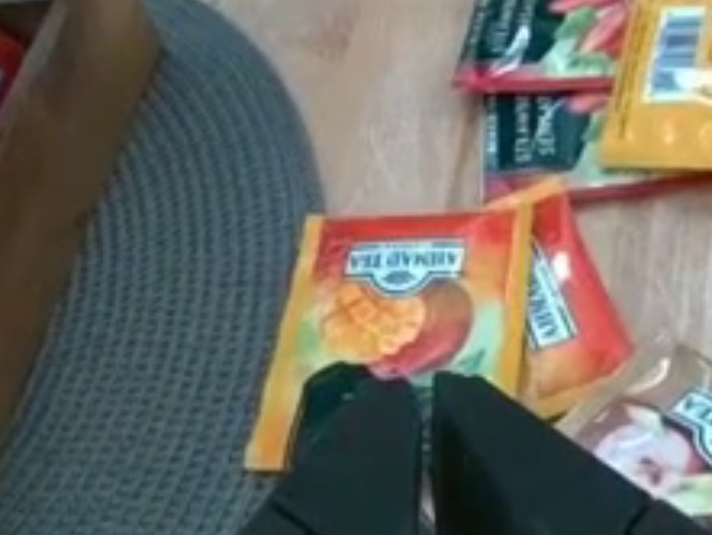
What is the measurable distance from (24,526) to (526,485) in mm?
227

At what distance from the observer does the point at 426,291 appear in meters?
0.271

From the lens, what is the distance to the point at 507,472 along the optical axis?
0.266 feet

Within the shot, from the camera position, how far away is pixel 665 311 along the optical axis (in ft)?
0.849

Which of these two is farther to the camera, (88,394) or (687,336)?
(88,394)

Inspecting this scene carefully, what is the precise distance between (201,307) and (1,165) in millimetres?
69

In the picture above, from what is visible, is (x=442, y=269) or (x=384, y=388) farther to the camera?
(x=442, y=269)

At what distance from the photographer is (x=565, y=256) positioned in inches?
10.60

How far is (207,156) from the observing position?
1.094 ft

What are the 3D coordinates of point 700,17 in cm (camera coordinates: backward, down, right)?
(-28.1, -6.7, 9.3)

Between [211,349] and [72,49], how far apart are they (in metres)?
0.107

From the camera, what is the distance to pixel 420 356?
0.262 metres

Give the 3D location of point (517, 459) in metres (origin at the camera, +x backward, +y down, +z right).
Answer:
(-0.084, 0.015, 0.013)

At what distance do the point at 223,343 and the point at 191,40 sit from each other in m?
0.131

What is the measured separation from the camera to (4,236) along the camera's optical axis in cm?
29.3

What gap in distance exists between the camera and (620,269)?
269 millimetres

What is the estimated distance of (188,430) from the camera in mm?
278

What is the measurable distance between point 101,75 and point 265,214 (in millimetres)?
75

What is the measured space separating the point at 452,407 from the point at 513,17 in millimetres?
242

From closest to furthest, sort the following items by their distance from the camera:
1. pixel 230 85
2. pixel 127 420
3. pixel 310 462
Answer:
pixel 310 462 < pixel 127 420 < pixel 230 85

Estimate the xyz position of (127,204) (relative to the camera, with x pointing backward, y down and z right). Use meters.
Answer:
(-0.332, -0.020, -0.074)

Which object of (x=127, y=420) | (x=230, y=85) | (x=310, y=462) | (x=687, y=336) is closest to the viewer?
(x=310, y=462)

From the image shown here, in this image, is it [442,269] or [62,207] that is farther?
[62,207]
